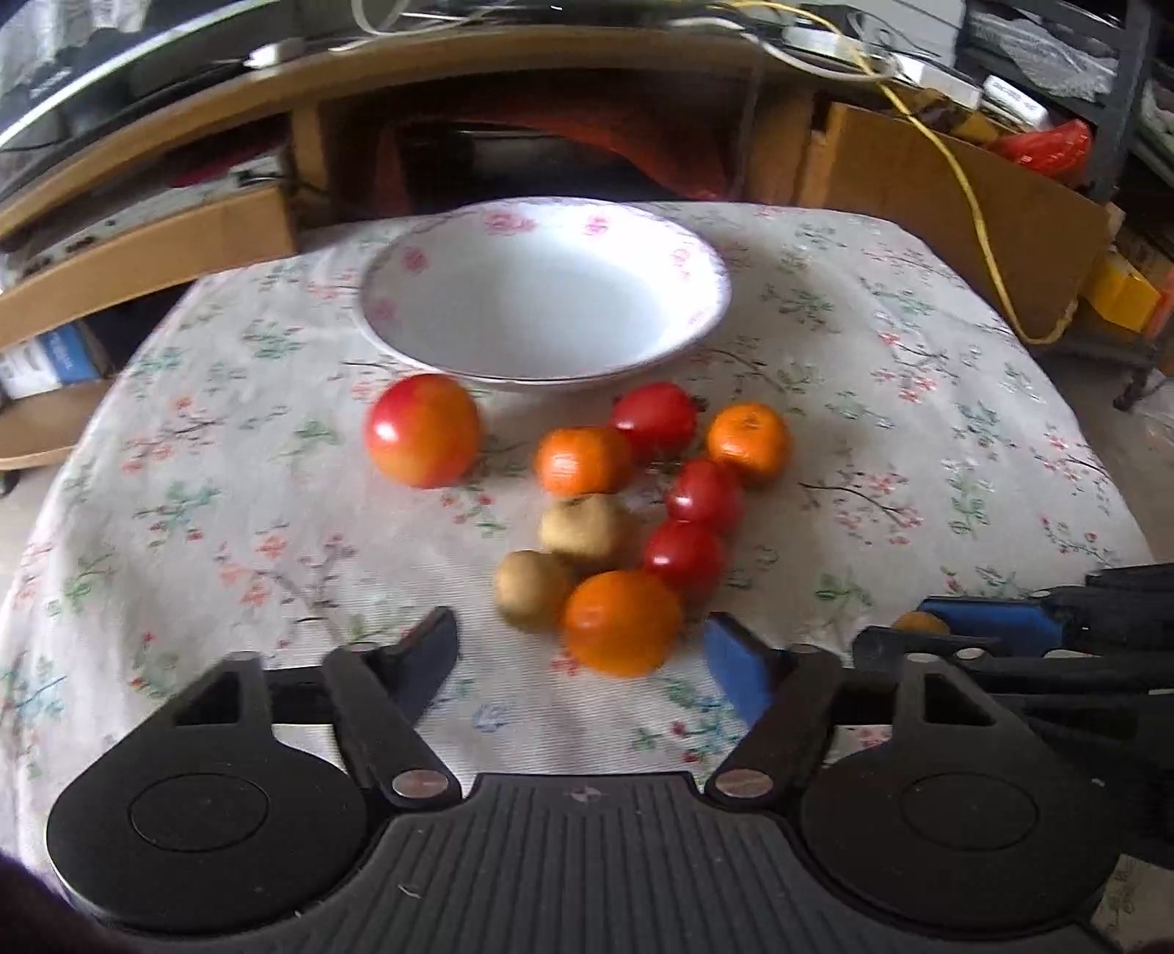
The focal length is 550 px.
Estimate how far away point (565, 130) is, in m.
0.374
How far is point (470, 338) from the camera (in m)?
0.252
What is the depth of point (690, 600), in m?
0.171
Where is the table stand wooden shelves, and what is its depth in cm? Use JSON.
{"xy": [147, 243], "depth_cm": 28.2}
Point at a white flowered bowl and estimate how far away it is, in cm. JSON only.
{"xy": [544, 309], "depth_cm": 27.2}
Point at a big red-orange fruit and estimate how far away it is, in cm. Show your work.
Pixel: (424, 430)
Endpoints: (423, 373), (423, 489)
Span in the image = 489 - 373 = 116 px
Physical span ~ 4.1 cm
Depth = focal length * physical span / span in the image = 550 * 4.1 / 116 = 19.4 cm
